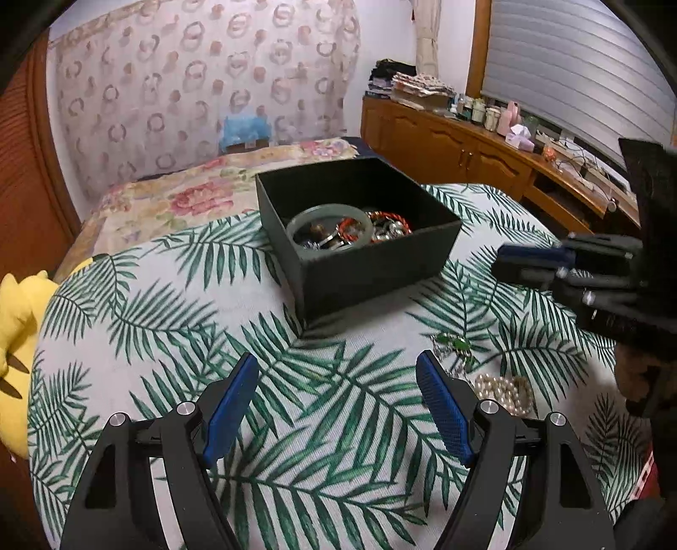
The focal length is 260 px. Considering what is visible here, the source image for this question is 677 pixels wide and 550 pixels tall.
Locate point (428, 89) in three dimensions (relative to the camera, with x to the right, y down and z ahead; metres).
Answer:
(0.560, -1.235, 1.199)

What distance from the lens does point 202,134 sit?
4.780 ft

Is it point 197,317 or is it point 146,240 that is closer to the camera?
point 197,317

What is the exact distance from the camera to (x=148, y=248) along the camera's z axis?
0.720 feet

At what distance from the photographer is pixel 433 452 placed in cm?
12.2

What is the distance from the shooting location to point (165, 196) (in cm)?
88.9

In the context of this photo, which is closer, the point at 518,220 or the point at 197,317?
the point at 197,317

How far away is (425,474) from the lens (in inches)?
4.45

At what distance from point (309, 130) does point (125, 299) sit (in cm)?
203.0

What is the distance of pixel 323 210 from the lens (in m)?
0.223

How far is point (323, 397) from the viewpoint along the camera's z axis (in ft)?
0.471

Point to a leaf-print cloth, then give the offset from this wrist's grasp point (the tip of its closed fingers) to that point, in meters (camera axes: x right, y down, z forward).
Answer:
(169, 322), offset (-0.128, -0.009, 0.037)

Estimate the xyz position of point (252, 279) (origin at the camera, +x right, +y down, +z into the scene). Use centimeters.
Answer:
(-6.9, -0.7, 20.2)

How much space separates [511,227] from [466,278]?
0.514 feet

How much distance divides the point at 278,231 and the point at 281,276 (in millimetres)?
45

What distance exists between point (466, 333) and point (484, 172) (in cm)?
131.1

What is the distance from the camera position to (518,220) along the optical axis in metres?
0.307

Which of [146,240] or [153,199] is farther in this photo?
[153,199]
